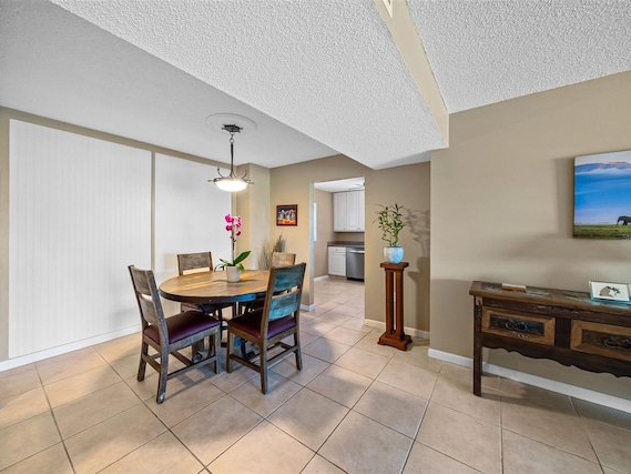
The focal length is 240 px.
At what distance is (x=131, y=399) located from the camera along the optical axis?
5.91 ft

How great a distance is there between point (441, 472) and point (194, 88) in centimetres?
300

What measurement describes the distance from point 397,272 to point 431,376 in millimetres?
1012

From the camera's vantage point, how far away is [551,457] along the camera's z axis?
4.62ft

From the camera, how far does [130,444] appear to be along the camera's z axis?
1.41 meters

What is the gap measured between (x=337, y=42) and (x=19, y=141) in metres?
3.22

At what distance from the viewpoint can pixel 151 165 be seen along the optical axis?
10.5 feet

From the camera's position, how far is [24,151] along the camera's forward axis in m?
2.27

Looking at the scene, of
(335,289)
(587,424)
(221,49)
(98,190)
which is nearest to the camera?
(221,49)

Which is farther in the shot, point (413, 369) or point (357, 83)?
point (413, 369)

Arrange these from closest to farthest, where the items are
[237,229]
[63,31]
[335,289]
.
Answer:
[63,31], [237,229], [335,289]

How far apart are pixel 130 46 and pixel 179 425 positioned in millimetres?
2443

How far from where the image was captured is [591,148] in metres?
1.85

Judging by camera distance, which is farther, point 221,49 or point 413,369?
point 413,369

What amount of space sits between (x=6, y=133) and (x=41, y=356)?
2.22 metres

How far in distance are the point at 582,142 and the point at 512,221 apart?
0.70m

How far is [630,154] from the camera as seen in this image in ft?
5.65

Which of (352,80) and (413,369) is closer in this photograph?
(352,80)

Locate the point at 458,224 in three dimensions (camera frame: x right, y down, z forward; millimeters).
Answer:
(1352, -115, 2350)

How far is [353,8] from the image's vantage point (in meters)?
0.89

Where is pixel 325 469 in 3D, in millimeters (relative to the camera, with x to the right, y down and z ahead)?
(48, 1258, 1308)

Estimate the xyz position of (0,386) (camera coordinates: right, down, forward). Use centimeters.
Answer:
(-265, 126, 191)

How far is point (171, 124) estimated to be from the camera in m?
2.56
